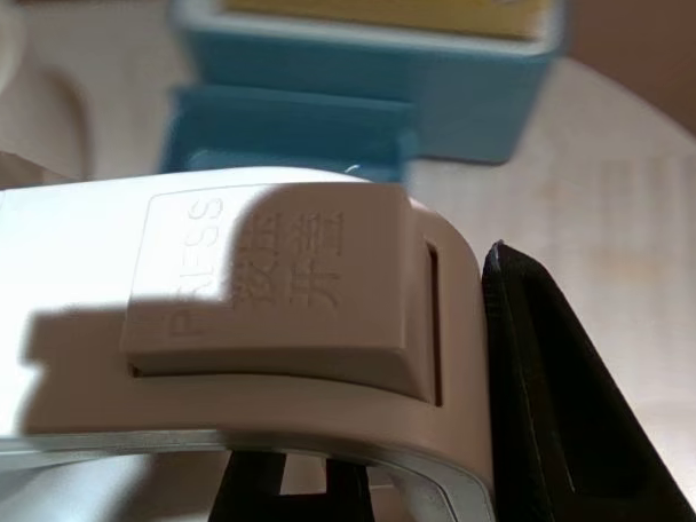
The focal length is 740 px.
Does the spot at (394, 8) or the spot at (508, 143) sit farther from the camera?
The spot at (508, 143).
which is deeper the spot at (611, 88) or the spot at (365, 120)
The spot at (611, 88).
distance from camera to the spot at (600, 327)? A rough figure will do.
About 35 cm.
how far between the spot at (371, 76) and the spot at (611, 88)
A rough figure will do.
About 16 cm.
